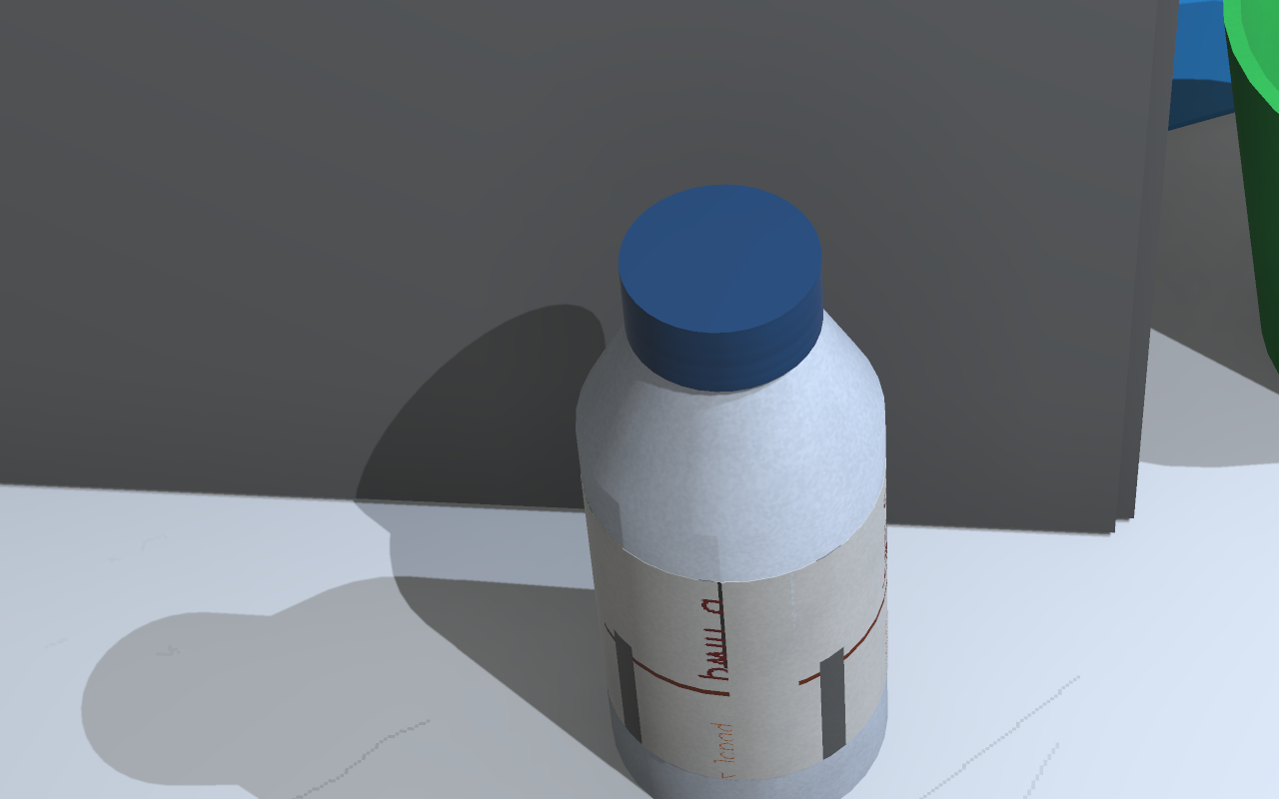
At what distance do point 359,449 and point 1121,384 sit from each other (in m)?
0.139

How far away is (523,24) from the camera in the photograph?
0.495 meters

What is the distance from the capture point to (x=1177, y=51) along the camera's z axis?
655 mm

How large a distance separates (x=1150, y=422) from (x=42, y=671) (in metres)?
0.209

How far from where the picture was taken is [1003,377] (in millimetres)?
546

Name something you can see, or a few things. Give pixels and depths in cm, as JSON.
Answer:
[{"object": "bottle", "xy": [736, 509], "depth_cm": 47.8}]

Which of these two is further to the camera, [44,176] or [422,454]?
[422,454]

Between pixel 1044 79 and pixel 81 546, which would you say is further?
pixel 81 546

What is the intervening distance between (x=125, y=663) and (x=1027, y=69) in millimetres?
199

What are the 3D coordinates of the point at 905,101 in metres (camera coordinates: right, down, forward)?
(0.042, -0.047, 0.499)

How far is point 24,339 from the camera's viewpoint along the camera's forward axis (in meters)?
0.567

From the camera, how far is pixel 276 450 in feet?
1.913

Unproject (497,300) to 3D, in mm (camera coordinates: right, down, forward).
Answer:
(-24, -17, 545)

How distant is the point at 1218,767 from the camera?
54.3cm

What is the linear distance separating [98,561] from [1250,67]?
8.91 inches

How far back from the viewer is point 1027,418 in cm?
55.4

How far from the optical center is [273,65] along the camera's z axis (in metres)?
0.508

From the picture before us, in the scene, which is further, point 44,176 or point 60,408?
point 60,408
